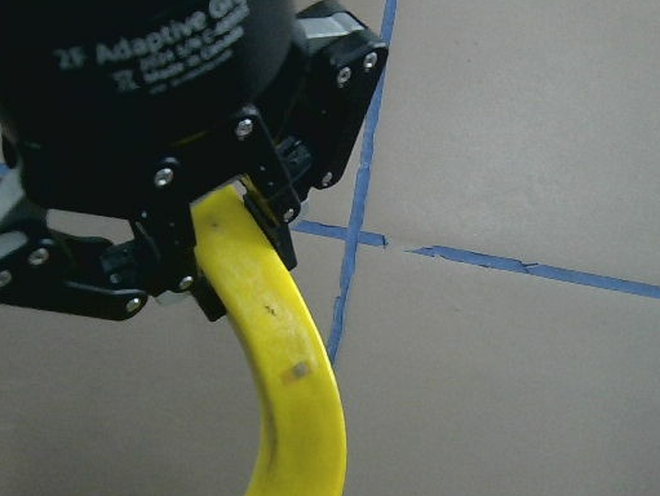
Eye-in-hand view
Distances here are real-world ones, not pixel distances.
The Euclidean distance from the spot at (264, 94) to the spot at (552, 38) measures 18.2 inches.
The Euclidean distance from the spot at (4, 107) to the spot at (543, 63) measures 19.2 inches.
The Euclidean distance from the spot at (217, 376) to the spot at (129, 242) measures 9.5 inches.
In this image, the depth of the spot at (217, 376) is roughly 15.0 inches.
The depth of the spot at (552, 38) exceeds that of the spot at (129, 242) by 14.6 inches.
